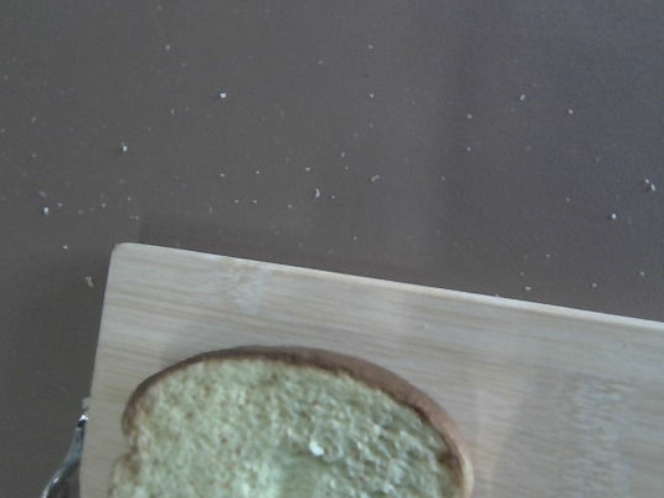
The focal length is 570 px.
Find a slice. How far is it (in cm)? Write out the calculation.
Pixel: (276, 466)
Edges: (127, 449), (463, 449)
Apparent span = 463 - 127 = 336 px
Physical span ~ 9.9 cm
Distance = focal length * physical span / apparent span = 570 * 9.9 / 336 = 16.8 cm
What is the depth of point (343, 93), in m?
0.20
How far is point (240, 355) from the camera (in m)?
0.16
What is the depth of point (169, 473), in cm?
16.6
